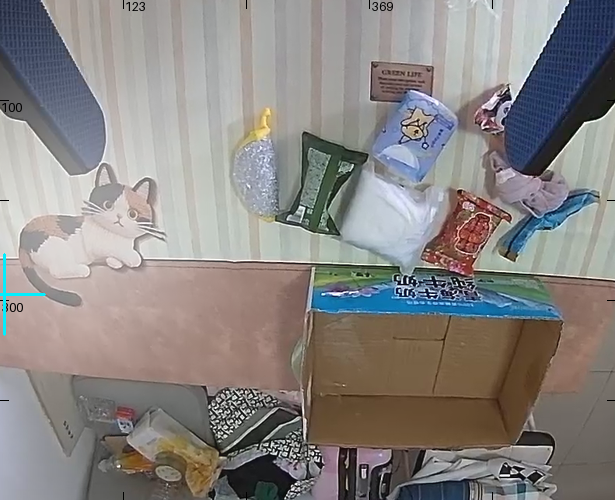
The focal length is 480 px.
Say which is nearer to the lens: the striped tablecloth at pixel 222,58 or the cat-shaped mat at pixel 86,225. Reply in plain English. Looks like the striped tablecloth.
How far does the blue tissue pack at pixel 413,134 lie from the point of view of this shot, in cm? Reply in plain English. 53.9 cm from the camera.
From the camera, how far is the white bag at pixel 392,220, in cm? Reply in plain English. Maybe 56.5 cm.
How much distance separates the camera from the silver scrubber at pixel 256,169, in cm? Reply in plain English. About 57.0 cm from the camera.
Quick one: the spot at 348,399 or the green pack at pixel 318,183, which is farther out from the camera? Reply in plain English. Farther: the spot at 348,399
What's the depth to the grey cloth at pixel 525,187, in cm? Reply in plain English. Depth: 54.1 cm.
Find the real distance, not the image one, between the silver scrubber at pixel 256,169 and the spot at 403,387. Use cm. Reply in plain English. About 42.5 cm, straight-line.
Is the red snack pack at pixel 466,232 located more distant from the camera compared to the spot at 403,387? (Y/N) N
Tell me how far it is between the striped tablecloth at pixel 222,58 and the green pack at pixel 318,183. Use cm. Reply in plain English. Around 19.1 cm.
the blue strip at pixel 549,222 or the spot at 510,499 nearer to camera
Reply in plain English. The blue strip at pixel 549,222, I think.
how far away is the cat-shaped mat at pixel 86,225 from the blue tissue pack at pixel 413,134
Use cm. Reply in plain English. Somewhere around 46.9 cm.
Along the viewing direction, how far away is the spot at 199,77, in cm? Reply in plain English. 55.2 cm or so.
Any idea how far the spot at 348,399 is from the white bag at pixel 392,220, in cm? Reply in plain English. It comes to 33.6 cm.
